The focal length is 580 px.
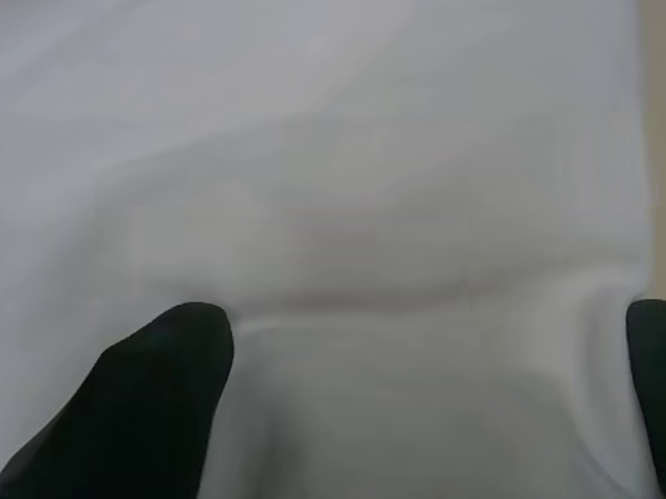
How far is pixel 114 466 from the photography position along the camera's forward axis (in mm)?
65

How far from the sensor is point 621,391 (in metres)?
0.083

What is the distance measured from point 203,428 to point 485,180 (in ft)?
0.204

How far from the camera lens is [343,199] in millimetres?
106

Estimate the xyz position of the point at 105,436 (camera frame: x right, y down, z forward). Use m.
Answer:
(-0.025, 0.021, 0.065)

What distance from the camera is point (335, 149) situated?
110 millimetres

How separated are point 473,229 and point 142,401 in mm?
59

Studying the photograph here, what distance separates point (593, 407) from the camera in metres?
0.083

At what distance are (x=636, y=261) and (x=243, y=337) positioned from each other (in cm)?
6.8

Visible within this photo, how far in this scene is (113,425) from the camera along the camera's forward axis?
0.219ft

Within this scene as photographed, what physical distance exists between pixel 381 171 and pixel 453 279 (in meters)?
0.024

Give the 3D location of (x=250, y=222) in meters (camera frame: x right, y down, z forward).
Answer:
(-0.015, -0.005, 0.108)

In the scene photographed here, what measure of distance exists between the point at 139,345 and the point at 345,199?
0.044 m

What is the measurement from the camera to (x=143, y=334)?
0.084 m

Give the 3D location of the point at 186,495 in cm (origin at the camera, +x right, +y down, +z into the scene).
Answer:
(-1.9, 3.3, 7.6)

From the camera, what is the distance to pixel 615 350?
0.085 meters

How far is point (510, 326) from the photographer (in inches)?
3.65

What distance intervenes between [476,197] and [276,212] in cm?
3.6
